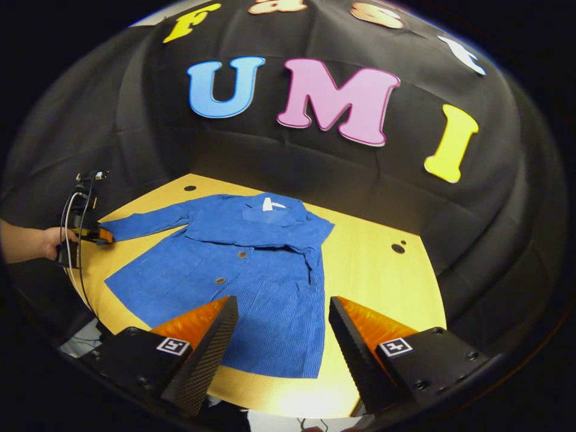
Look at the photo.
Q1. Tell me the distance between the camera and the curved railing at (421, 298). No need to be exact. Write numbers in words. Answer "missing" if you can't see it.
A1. missing

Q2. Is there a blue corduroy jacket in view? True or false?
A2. true

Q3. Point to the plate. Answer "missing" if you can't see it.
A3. missing

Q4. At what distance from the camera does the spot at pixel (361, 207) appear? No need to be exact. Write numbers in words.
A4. seventy-one centimetres

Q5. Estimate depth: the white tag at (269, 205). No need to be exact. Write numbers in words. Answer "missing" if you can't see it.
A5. seventy centimetres

